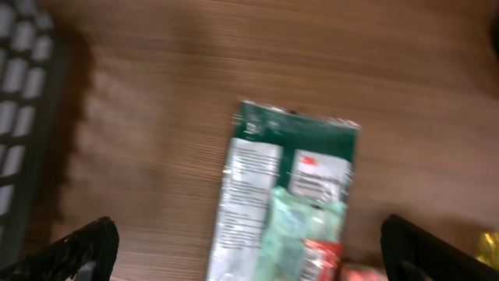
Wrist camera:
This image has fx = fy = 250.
Prompt: What's the lateral misalignment of the green packet @ x=290, y=152 relative to the jaws in centimetres?
Response: 4.4 cm right

Prompt: Give the along-axis distance from the fingertip plane to the green packet @ x=290, y=152. (Unit: centimetres)
Response: About 17.2 cm

